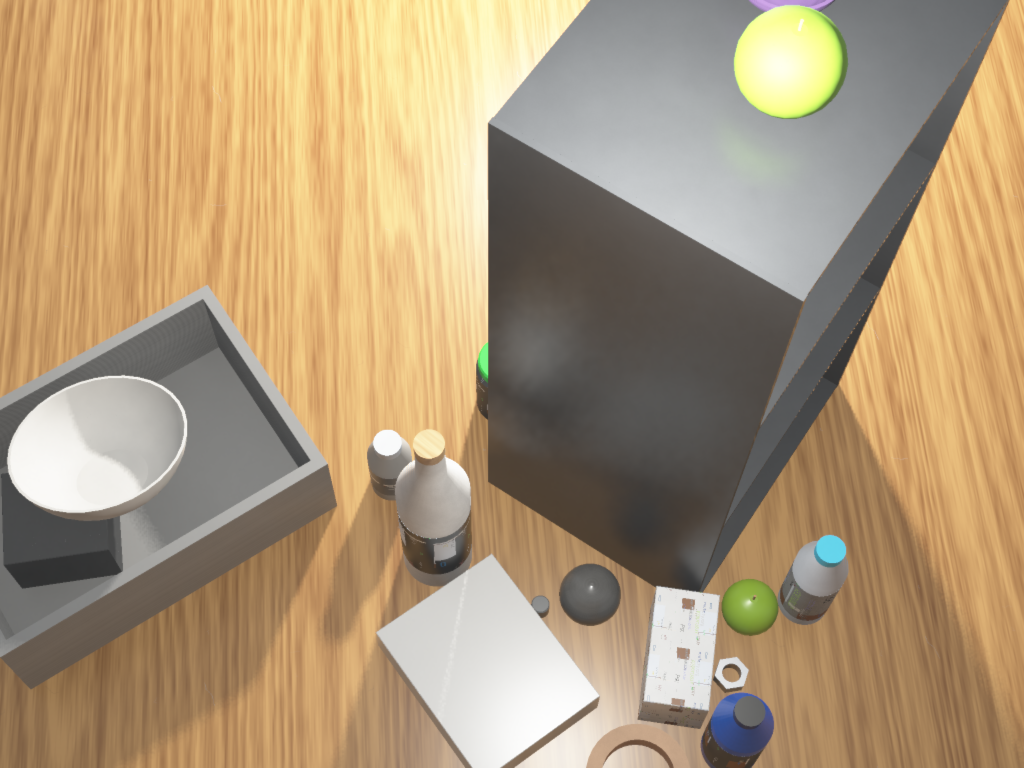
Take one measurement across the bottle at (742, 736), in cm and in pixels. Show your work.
True span ≈ 5.8 cm
Opposite edges: (710, 720), (764, 747)
Span in pixels = sqrt((764 - 710)^2 + (747 - 720)^2) = 60 px
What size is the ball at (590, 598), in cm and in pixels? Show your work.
True span ≈ 6.5 cm
Opposite edges: (590, 563), (590, 625)
Span in pixels = 625 - 563 = 62 px
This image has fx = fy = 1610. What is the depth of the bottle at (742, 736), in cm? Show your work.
Distance from the camera = focal length * true span / span in pixels = 1610 * 5.8 / 60 = 155.6 cm
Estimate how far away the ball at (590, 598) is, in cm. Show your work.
Distance from the camera = focal length * true span / span in pixels = 1610 * 6.5 / 62 = 168.8 cm
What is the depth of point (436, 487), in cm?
157.3
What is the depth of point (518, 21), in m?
2.116
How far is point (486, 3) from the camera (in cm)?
212.8
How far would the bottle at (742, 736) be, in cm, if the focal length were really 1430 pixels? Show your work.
Distance from the camera = focal length * true span / span in pixels = 1430 * 5.8 / 60 = 138.2 cm
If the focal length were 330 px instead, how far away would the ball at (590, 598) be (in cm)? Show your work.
Distance from the camera = focal length * true span / span in pixels = 330 * 6.5 / 62 = 34.6 cm
